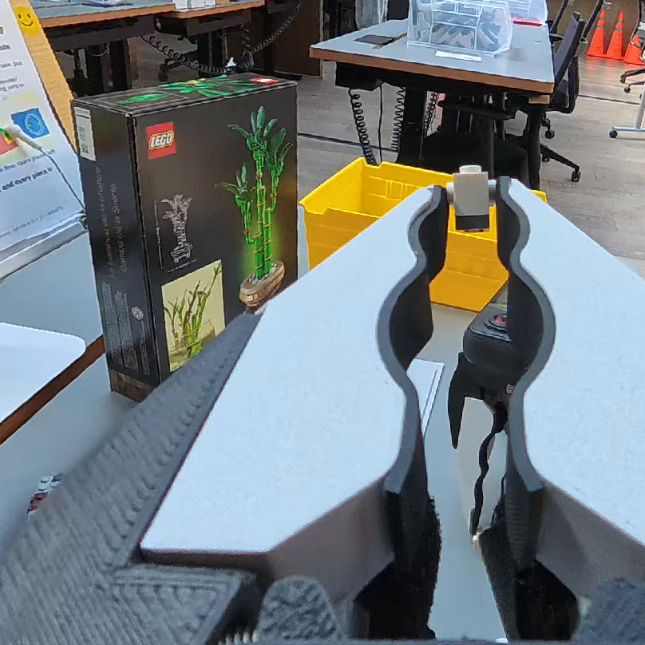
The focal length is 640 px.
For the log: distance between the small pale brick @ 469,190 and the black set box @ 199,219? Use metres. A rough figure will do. Around 0.46 metres.
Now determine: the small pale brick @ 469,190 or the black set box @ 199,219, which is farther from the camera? The black set box.
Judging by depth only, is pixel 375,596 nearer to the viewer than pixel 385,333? No.
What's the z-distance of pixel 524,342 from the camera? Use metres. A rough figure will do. Around 0.10 metres.
